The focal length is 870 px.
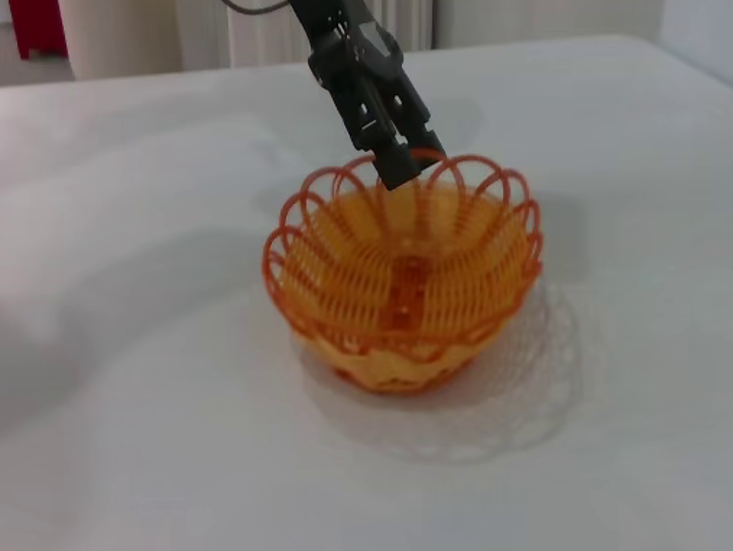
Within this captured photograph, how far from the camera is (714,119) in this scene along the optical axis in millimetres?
628

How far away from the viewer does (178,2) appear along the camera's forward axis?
2.058 metres

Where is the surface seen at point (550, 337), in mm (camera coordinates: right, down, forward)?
(83, 28, 399)

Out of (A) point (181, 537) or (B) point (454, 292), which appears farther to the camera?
(B) point (454, 292)

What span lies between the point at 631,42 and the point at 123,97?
1.445 ft

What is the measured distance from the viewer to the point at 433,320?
39.6cm

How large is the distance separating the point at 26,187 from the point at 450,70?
35.5 centimetres

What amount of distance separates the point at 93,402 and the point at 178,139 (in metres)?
0.286

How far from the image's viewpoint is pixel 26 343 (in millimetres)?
399

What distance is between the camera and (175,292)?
435mm

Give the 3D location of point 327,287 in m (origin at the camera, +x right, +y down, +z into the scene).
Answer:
(-0.019, 0.006, 0.416)

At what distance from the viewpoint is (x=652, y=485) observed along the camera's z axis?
1.050ft

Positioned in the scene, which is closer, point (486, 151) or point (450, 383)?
point (450, 383)

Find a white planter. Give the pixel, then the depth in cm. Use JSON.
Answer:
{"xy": [117, 5], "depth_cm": 188.9}

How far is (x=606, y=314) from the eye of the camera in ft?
1.360

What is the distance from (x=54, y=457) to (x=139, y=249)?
162mm

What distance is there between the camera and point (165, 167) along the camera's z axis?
56.6 centimetres

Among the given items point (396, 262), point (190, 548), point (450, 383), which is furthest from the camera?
point (396, 262)
